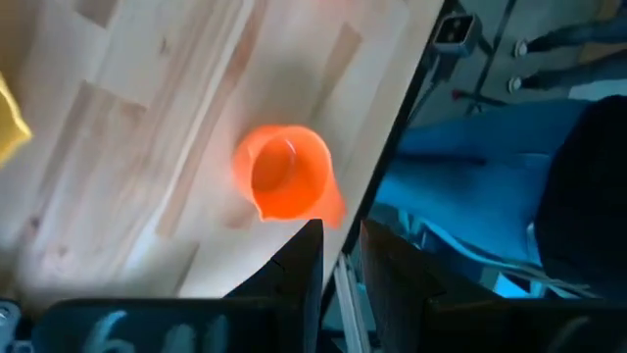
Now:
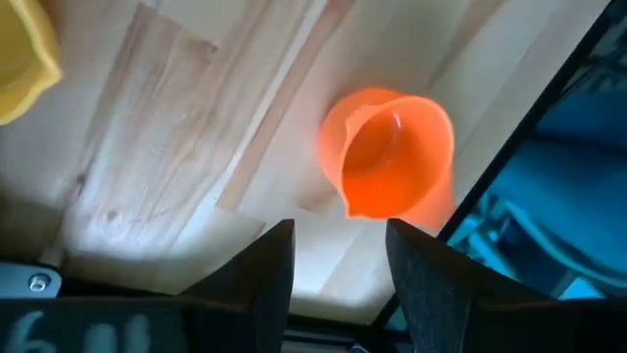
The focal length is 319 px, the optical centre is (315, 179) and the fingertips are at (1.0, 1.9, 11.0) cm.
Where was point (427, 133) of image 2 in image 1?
[310, 152]
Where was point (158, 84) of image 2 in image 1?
[100, 140]
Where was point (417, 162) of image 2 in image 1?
[309, 174]
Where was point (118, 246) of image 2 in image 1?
[69, 279]
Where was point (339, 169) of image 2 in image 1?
[249, 185]
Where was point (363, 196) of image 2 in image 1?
[274, 205]
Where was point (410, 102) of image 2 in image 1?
[293, 130]
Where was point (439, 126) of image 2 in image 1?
[317, 146]
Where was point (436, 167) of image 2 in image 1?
[322, 175]
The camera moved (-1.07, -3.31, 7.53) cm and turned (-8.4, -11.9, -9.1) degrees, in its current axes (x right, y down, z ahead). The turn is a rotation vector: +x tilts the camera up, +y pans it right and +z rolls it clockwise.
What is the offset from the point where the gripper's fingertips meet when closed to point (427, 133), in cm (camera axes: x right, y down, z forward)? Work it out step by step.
Same point in image 1: (310, 152)
Lens distortion: small
Corrected for the turn = (310, 152) rotated by (8.4, 11.9, 9.1) degrees = (386, 108)
Shift in x = 386 − 427 = -41 px
Pixels from centre = 386 − 315 = 71 px
Depth = (focal length × move right − pixels from centre × move ahead) ÷ shift = (319 × (-1.07) − 71 × 7.53) ÷ (-41) = (-341.33 − 534.63) ÷ (-41) = -875.96 ÷ (-41) = 21.4 cm
Right of the camera = (x − centre x) × depth ÷ focal length = (427 − 315) × 21.4 ÷ 319 = 7.5 cm
Down from the camera = (y − centre y) × depth ÷ focal length = (133 − 179) × 21.4 ÷ 319 = -3.1 cm
From the fingertips = (right, down, depth) − fingertips = (7.5, -3.1, 21.4) − (1.0, 1.9, 11.0) = (6.5, -5.0, 10.4) cm
Between the fingers? no
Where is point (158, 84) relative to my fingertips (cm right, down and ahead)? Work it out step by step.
Same point in image 1: (100, 140)
Lens distortion: small
Corrected for the turn = (100, 140) rotated by (8.4, 11.9, 9.1) degrees = (191, 72)
Shift in x = 191 − 158 = 33 px
Pixels from centre = 191 − 315 = -124 px
Depth = (focal length × move right − pixels from centre × move ahead) ÷ shift = (319 × (-1.07) − (-124) × 7.53) ÷ 33 = (-341.33 − (-933.72)) ÷ 33 = 592.39 ÷ 33 = 18.0 cm
Right of the camera = (x − centre x) × depth ÷ focal length = (158 − 315) × 18.0 ÷ 319 = -8.9 cm
Down from the camera = (y − centre y) × depth ÷ focal length = (84 − 179) × 18.0 ÷ 319 = -5.4 cm
From the fingertips = (right, down, depth) − fingertips = (-8.9, -5.4, 18.0) − (1.0, 1.9, 11.0) = (-9.9, -7.3, 7.0) cm
Between the fingers? no
